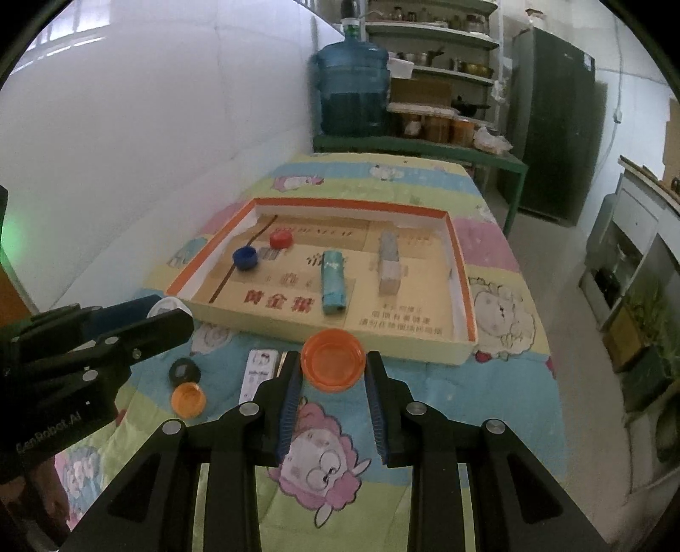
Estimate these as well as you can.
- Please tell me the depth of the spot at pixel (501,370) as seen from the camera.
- 19.2 centimetres.
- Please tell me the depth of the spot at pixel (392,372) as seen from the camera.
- 20.2 centimetres.
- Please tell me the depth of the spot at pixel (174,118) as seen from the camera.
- 28.2 centimetres.
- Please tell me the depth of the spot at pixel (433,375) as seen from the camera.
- 19.8 centimetres.
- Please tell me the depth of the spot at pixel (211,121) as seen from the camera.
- 36.2 centimetres.
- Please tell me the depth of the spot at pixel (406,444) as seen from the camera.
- 6.7 centimetres.
